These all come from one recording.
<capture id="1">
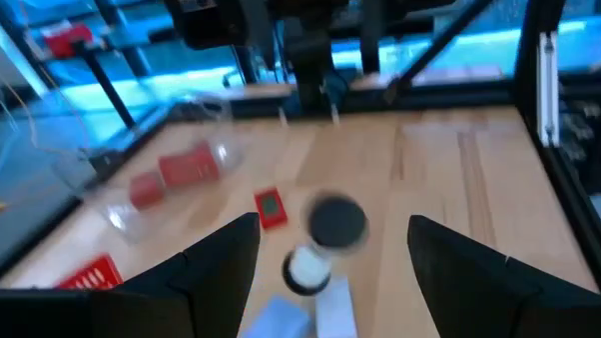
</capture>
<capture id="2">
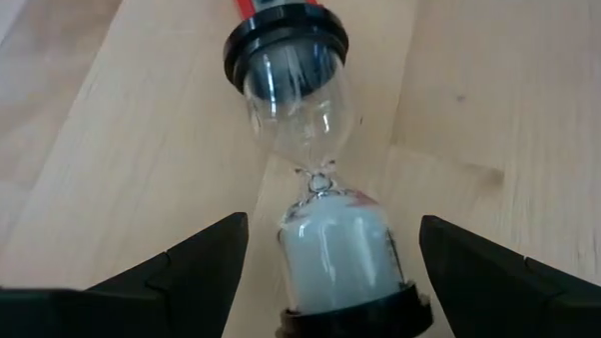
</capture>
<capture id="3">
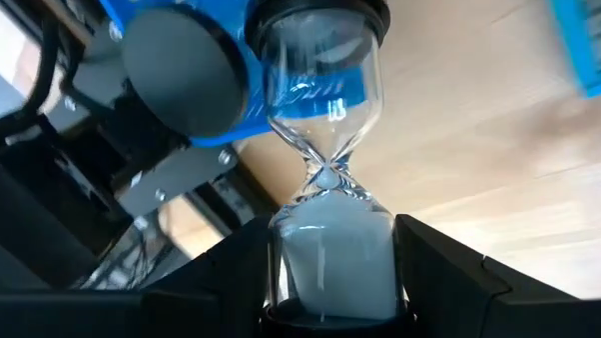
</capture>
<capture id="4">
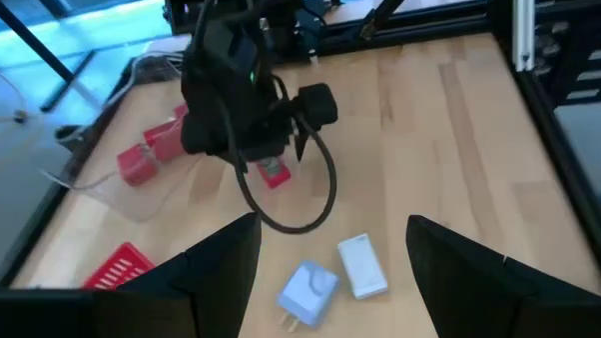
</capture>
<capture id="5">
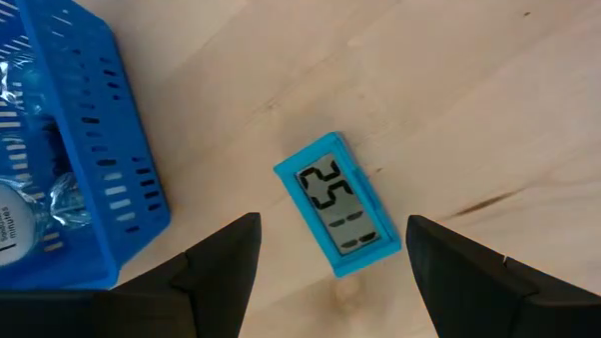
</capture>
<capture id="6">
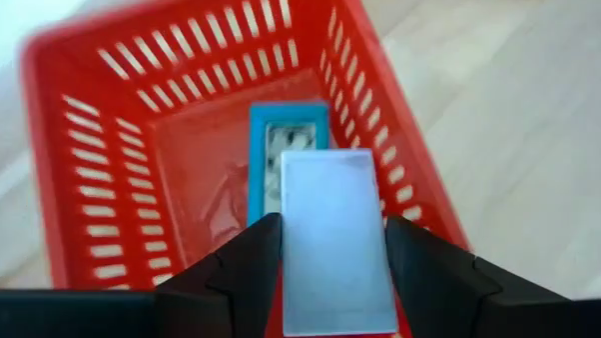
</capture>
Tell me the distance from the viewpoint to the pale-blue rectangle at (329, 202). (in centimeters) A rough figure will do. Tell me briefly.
The depth is 11 centimeters.

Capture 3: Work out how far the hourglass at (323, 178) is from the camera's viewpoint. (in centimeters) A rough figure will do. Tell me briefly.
Looks like 10 centimeters.

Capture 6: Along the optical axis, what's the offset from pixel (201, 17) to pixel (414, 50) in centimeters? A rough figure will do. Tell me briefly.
By about 4 centimeters.

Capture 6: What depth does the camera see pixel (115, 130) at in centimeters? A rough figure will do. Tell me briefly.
Pixel (115, 130) sits about 14 centimeters away.

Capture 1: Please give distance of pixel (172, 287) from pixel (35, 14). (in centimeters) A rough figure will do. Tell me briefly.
My estimate is 537 centimeters.

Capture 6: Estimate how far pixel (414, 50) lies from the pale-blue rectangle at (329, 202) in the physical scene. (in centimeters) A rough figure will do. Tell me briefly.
I get 10 centimeters.

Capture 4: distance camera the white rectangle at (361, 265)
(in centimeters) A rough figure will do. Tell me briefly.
Depth: 34 centimeters.

